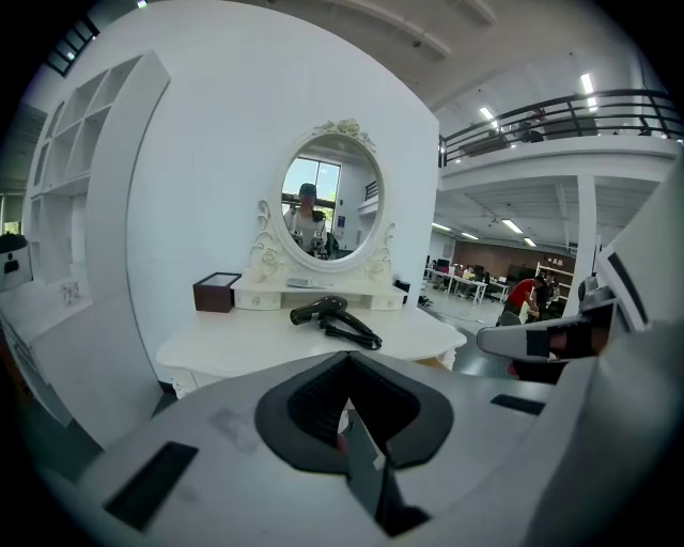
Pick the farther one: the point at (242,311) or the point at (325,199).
point at (325,199)

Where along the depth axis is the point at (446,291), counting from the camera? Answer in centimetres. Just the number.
491.8

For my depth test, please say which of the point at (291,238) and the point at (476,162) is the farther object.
point at (476,162)

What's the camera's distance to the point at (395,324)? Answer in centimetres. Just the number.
59.1

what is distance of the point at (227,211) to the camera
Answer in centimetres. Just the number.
54.1

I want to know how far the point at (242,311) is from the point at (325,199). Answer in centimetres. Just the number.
56.5

